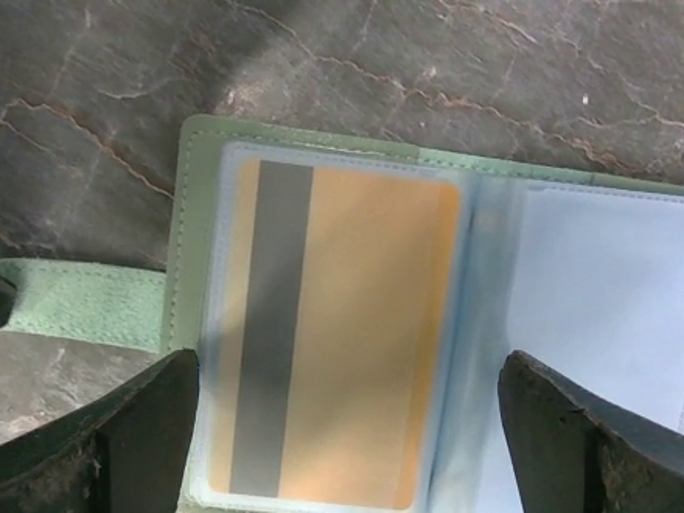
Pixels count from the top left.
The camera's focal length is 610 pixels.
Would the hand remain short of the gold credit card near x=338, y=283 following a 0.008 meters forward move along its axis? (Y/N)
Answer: Y
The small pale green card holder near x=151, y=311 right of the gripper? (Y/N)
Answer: N
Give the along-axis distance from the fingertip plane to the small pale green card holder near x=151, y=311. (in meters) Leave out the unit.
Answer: 0.015
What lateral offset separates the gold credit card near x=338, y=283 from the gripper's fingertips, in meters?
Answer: 0.002 to the left
